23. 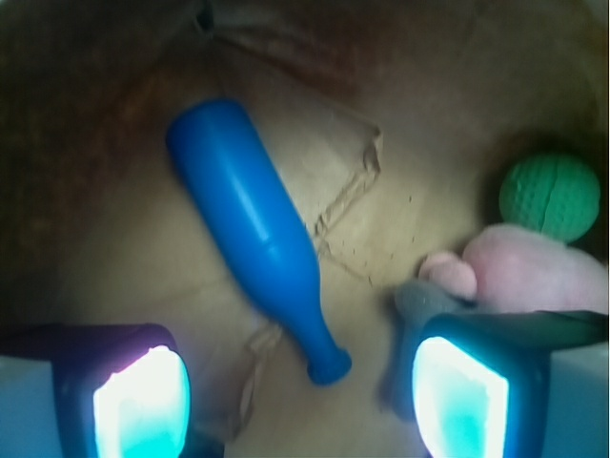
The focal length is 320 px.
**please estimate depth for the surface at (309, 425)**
The surface at (309, 425) is at a depth of 13.0 centimeters.

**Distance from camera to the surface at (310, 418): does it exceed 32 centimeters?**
no

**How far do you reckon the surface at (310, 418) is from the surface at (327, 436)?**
From the surface at (310, 418) to the surface at (327, 436) it is 1.1 centimeters.

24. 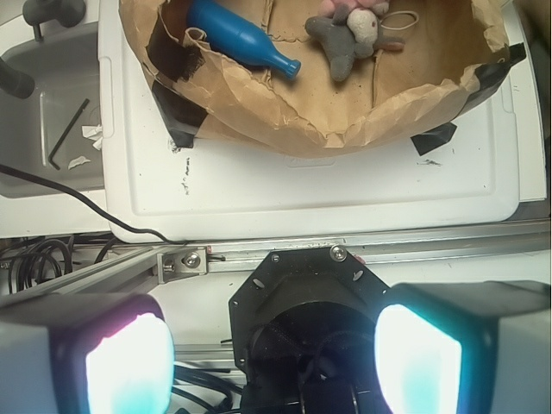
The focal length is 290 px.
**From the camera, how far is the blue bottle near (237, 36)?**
The picture puts the blue bottle near (237, 36) at a depth of 24.9 centimeters.

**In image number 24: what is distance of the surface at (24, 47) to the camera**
The distance from the camera to the surface at (24, 47) comes out to 35.7 centimeters.

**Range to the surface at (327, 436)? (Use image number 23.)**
The distance from the camera to the surface at (327, 436) is 12.9 centimeters.

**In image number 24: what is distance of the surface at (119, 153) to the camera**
The distance between the lens and the surface at (119, 153) is 30.8 centimeters.

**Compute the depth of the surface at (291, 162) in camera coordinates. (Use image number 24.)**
The distance from the camera to the surface at (291, 162) comes out to 28.6 centimeters.

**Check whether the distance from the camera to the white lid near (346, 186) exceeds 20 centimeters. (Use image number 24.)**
yes

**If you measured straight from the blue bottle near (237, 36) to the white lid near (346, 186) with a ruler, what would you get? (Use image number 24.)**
A string stretched from the blue bottle near (237, 36) to the white lid near (346, 186) would measure 17.2 centimeters.

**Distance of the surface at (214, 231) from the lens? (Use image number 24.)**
Measured from the camera, the surface at (214, 231) is 30.0 centimeters away.

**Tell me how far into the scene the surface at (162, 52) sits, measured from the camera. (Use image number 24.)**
The distance between the lens and the surface at (162, 52) is 17.2 centimeters.

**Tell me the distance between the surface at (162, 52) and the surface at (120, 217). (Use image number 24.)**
A straight line from the surface at (162, 52) to the surface at (120, 217) would be 20.0 centimeters long.

